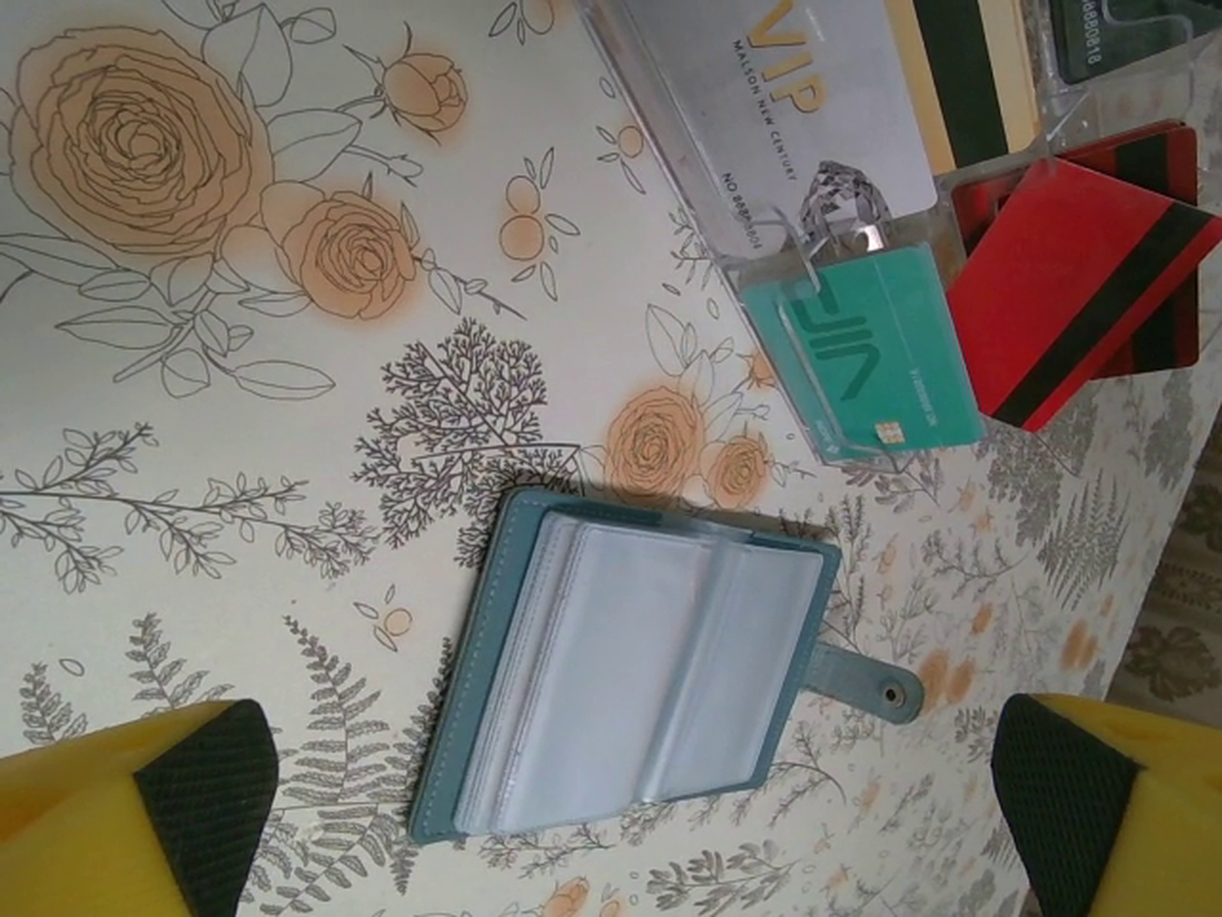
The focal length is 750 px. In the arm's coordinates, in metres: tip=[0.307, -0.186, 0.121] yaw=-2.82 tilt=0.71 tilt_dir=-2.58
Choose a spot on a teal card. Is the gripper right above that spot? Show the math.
Teal card: pixel (863, 348)
Spot straight below the gripper: (333, 510)
Gap right in the picture ≈ 0.156 m
Gap up in the picture ≈ 0.025 m
Picture right, in the arm's axes = (cos(yaw), sin(yaw)) = (cos(-2.82), sin(-2.82)) = (-0.949, -0.316)
Picture up, in the arm's axes = (-sin(yaw), cos(yaw)) = (0.316, -0.949)
Move = gap right × picture right + gap up × picture up = 0.156 × (-0.949, -0.316) + 0.025 × (0.316, -0.949) = (-0.140, -0.073) m
Goal = tip + move = (0.307, -0.186) + (-0.140, -0.073) = (0.167, -0.259) m
Length of the move = √((-0.140)² + (-0.073)²) = 0.158 m
Lined up (within 0.02 m)? 0.158 ≥ 0.02, so no
